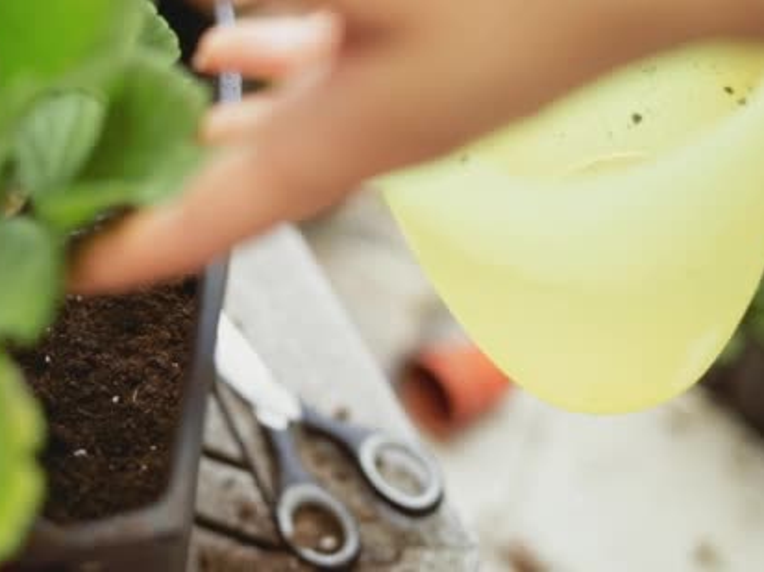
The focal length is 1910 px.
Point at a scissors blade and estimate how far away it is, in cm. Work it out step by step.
Position in the image: (254, 378)
Edge pixels: (219, 319), (287, 422)
Apparent size = sqrt((287 - 219)**2 + (422 - 319)**2) = 123 px
True size ~ 5.8 cm
Distance from the camera = focal length * true size / apparent size = 1910 * 5.8 / 123 = 90.1 cm
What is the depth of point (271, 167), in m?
0.572
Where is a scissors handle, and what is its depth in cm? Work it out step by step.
Position in the image: (387, 460)
Edge pixels: (306, 408), (441, 502)
Apparent size = sqrt((441 - 306)**2 + (502 - 408)**2) = 165 px
True size ~ 7.7 cm
Distance from the camera = focal length * true size / apparent size = 1910 * 7.7 / 165 = 89.1 cm
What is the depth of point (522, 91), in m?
0.565
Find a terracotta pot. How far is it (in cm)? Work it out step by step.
Position in the image: (450, 387)
Edge pixels: (400, 398), (502, 374)
Apparent size = sqrt((502 - 400)**2 + (398 - 374)**2) = 105 px
True size ~ 7.7 cm
Distance from the camera = focal length * true size / apparent size = 1910 * 7.7 / 105 = 140.1 cm
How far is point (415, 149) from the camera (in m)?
0.569
